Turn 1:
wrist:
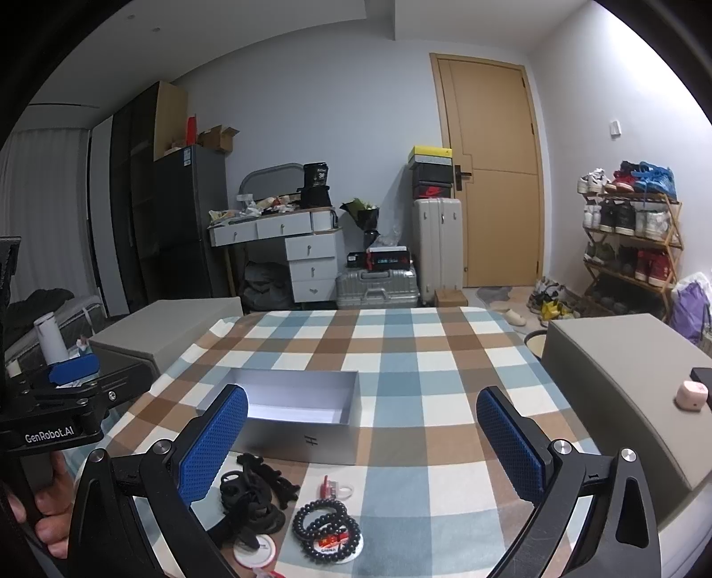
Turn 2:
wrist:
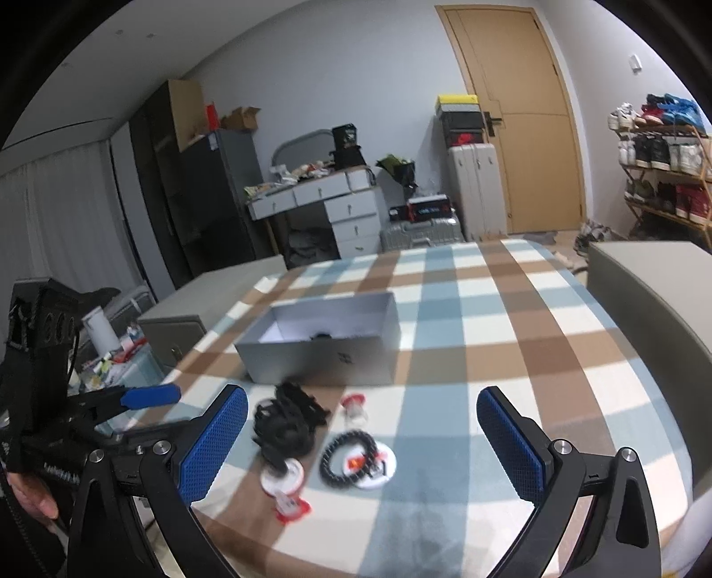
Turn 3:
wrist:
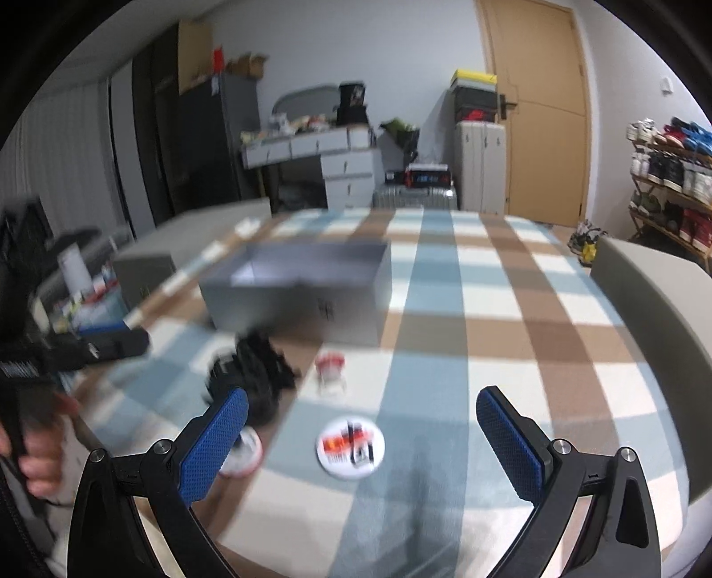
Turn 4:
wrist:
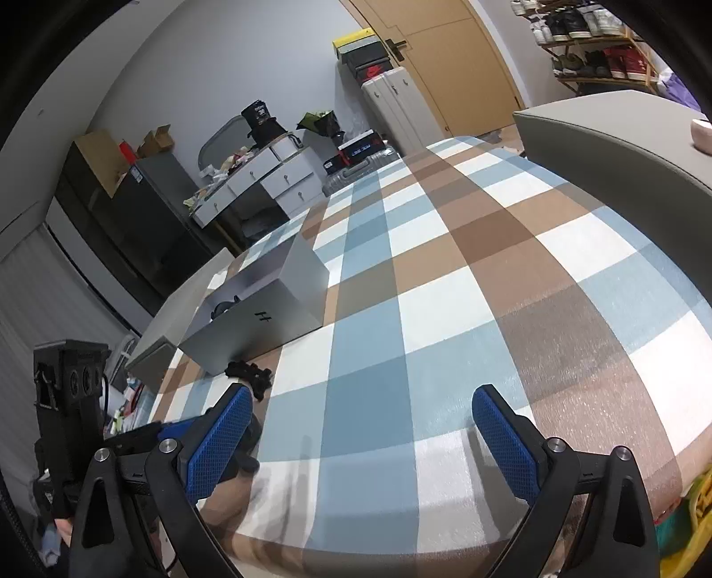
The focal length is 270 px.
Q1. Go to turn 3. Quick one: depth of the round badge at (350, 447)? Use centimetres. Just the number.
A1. 15

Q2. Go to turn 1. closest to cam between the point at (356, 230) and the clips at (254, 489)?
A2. clips at (254, 489)

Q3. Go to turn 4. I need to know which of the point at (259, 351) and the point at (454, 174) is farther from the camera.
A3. point at (454, 174)

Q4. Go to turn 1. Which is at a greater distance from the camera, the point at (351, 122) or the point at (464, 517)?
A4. point at (351, 122)

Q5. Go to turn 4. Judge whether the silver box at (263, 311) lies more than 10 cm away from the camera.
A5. Yes.

